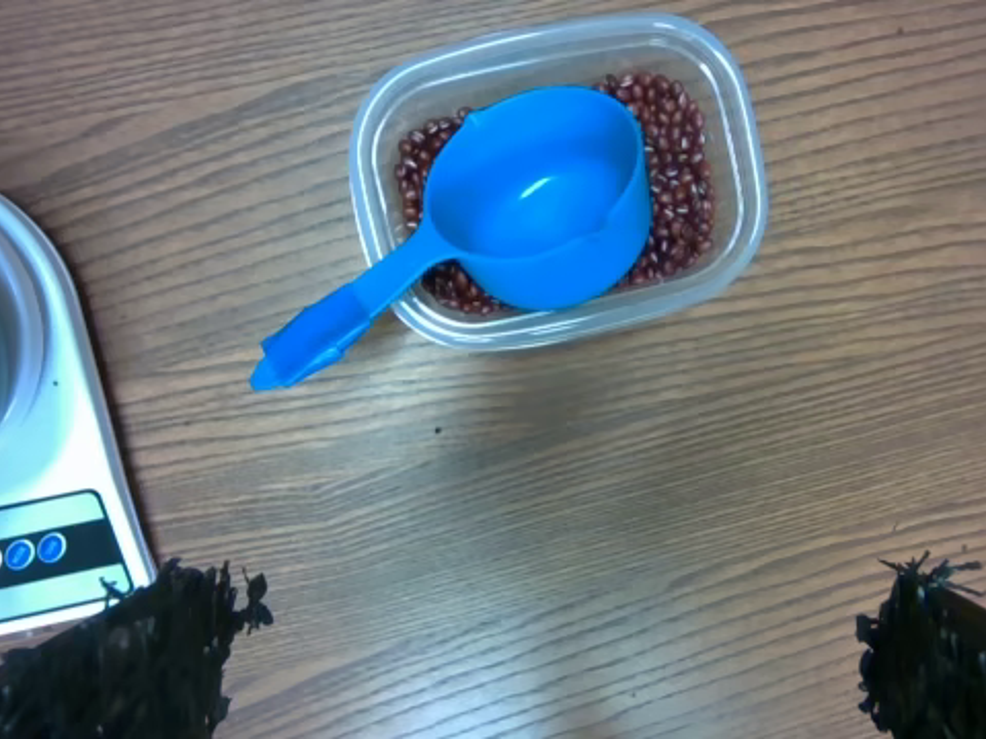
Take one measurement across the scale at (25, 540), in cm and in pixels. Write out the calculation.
Physical span ≈ 19.0 cm
Edge pixels: (31, 222), (31, 629)
Span in pixels = 629 - 222 = 407 px
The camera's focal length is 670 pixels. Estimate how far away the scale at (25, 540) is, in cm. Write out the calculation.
Distance from the camera = focal length × physical span / span in pixels = 670 × 19.0 / 407 = 31.3 cm
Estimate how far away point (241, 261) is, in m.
0.32
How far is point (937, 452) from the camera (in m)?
0.36
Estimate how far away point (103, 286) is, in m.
0.32
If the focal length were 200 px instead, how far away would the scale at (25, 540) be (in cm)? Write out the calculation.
Distance from the camera = focal length × physical span / span in pixels = 200 × 19.0 / 407 = 9.3 cm
